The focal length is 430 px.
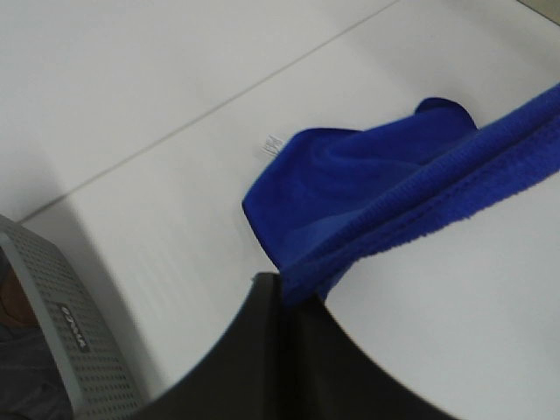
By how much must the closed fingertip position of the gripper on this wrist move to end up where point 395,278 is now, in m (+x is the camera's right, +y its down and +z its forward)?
(0.138, 0.071, 0.387)

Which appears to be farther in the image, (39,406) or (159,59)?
(159,59)

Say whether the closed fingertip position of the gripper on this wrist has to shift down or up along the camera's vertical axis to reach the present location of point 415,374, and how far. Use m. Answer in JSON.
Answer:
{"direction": "down", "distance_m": 0.166}

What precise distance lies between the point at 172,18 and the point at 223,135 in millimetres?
231

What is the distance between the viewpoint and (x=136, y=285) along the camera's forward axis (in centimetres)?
53.1

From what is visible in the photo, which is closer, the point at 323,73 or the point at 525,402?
the point at 525,402

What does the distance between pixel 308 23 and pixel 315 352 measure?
2.125ft

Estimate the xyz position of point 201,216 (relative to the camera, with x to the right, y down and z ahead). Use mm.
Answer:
(-99, 33, 555)

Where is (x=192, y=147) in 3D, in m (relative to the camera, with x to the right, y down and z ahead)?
(-0.119, -0.060, 0.594)

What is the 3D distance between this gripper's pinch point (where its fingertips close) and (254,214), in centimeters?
39.8

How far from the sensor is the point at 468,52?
618 millimetres

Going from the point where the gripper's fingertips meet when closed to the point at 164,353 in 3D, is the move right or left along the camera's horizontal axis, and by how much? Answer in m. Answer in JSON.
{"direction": "left", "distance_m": 0.131}

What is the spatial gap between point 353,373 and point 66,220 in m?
0.58

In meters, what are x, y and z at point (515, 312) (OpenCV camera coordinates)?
(0.261, 0.134, 0.480)

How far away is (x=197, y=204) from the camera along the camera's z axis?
0.56 meters

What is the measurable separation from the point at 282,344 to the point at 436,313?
0.44 metres

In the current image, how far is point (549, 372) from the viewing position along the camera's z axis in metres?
0.46

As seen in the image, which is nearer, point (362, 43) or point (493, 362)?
point (493, 362)

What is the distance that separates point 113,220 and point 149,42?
0.950ft

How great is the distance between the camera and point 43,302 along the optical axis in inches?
14.48

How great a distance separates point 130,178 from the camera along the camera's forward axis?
58.5 centimetres

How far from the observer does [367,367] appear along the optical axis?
7.4 centimetres

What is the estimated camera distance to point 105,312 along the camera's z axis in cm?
51.8

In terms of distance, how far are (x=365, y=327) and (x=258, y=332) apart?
1.437 feet

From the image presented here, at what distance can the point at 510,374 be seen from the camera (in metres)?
0.46
